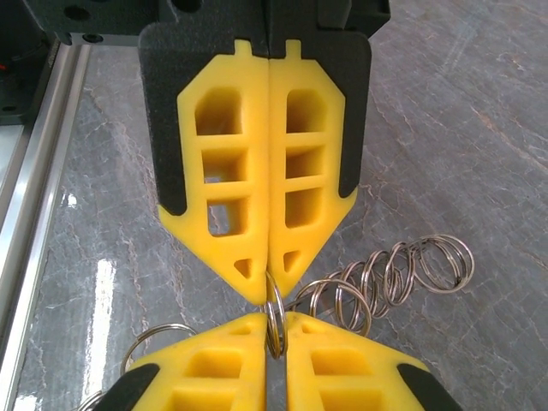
Along the viewing direction, how far away is the point at [421, 43]?
Roughly 409 mm

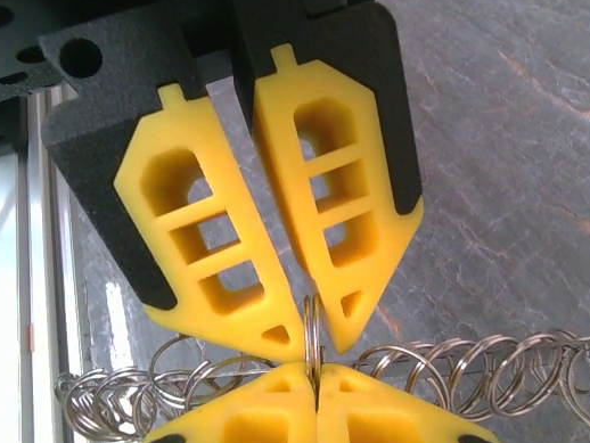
Along the viewing direction, how far away is the point at [50, 172]?
Roughly 361 mm

